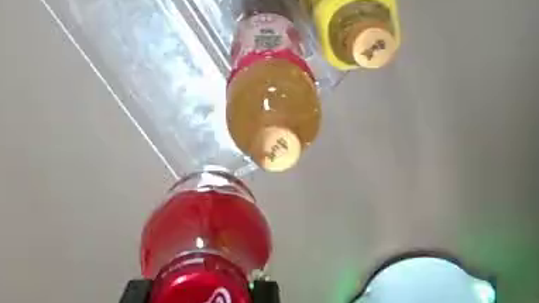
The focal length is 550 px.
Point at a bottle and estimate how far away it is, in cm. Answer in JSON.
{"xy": [189, 292], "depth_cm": 13.6}
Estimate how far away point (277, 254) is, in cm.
70.5
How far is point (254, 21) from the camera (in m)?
0.478
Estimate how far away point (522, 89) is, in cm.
60.0
